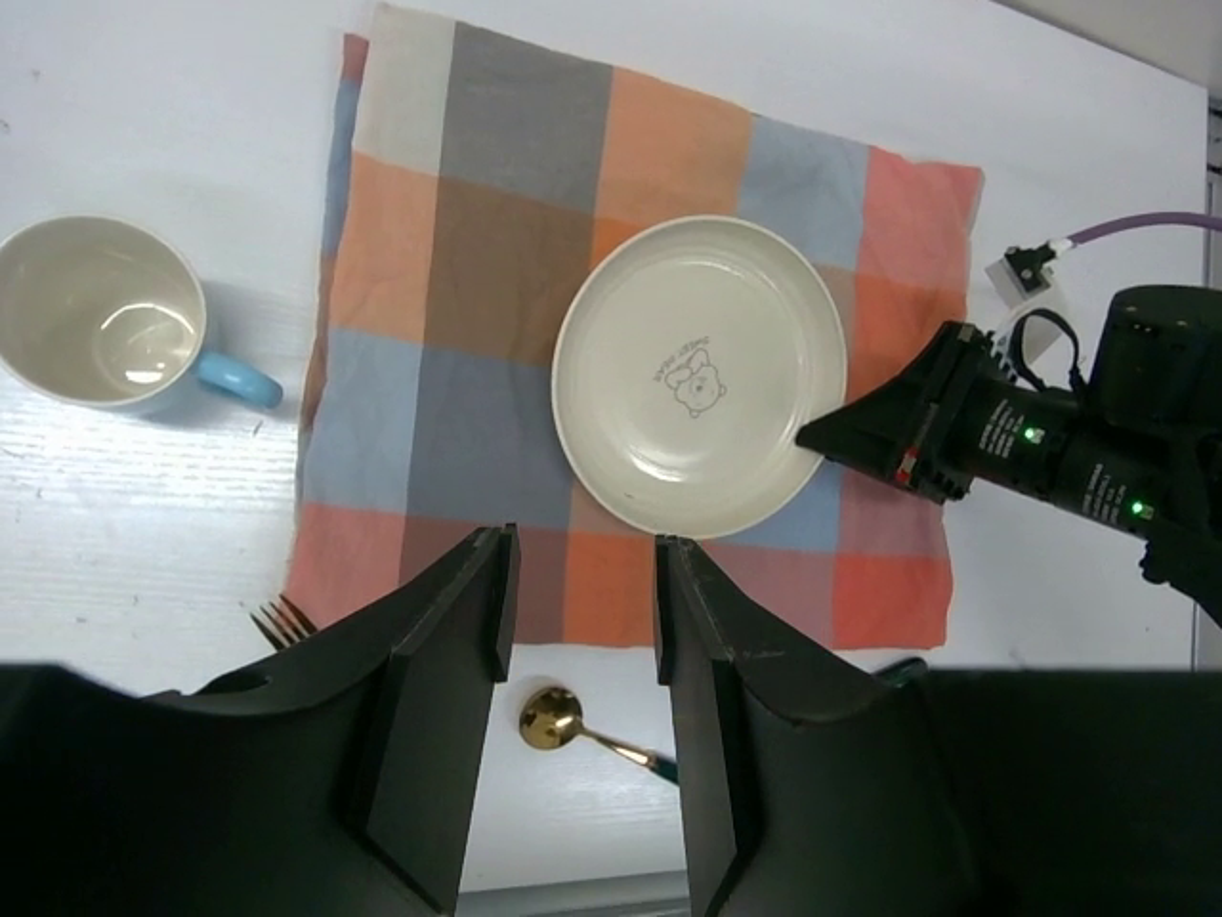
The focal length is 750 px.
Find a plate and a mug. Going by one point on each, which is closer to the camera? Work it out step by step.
Plate: pixel (701, 339), depth: about 51.0 cm
Mug: pixel (104, 310), depth: about 37.6 cm
Comparison: 37.6 < 51.0
Closer: mug
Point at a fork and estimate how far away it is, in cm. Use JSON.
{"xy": [281, 621], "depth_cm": 41.7}
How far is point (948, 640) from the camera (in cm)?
59.0
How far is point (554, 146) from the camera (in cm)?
47.2
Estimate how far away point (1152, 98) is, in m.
0.69
